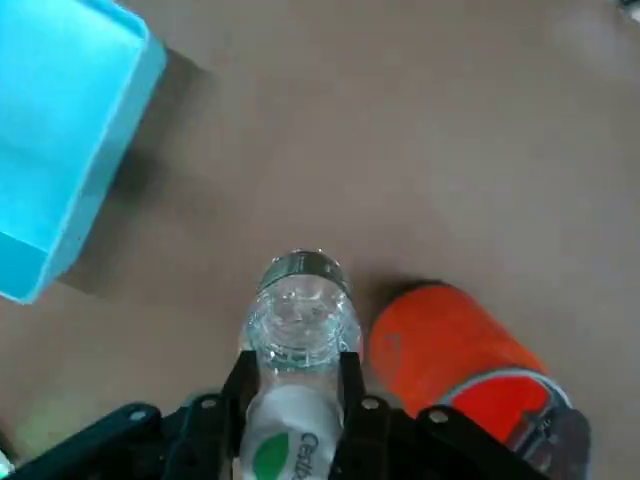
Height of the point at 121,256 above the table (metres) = 0.000
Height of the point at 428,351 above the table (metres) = 0.143
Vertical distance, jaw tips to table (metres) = 0.374
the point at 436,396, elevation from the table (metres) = 0.208
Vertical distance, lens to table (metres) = 0.510
